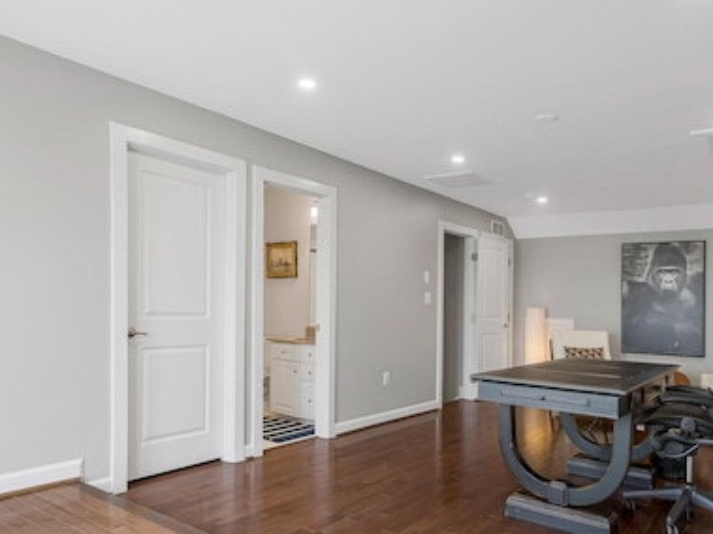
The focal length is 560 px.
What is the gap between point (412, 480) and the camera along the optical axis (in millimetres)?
3491

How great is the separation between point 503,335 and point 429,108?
4.33 metres

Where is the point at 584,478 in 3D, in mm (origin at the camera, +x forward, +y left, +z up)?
(3488, -1492, -1389)

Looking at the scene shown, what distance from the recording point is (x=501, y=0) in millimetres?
2383

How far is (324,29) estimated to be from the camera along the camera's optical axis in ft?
8.80

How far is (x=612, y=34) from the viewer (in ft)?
8.51

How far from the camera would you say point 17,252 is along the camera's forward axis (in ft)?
9.55

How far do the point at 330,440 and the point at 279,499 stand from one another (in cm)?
142

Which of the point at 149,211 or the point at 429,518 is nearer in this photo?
the point at 429,518

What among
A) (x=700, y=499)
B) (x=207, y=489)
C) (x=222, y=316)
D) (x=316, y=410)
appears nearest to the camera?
(x=700, y=499)

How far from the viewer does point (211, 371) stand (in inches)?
153

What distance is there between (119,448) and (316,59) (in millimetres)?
2413

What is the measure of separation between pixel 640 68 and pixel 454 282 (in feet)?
13.8

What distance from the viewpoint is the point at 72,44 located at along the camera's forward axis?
297 cm

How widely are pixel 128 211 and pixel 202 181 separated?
58 centimetres

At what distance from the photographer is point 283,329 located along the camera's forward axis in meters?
7.05

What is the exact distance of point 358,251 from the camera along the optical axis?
500cm

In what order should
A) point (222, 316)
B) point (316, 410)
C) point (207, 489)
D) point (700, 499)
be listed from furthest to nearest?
point (316, 410)
point (222, 316)
point (207, 489)
point (700, 499)

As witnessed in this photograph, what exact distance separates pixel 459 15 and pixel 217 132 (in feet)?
6.40

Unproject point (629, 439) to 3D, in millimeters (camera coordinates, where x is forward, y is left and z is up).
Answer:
(2636, -1350, -854)

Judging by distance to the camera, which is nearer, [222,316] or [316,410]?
[222,316]

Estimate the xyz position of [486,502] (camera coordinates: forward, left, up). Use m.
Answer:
(3.05, -0.74, -1.35)

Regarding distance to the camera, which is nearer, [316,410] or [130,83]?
[130,83]
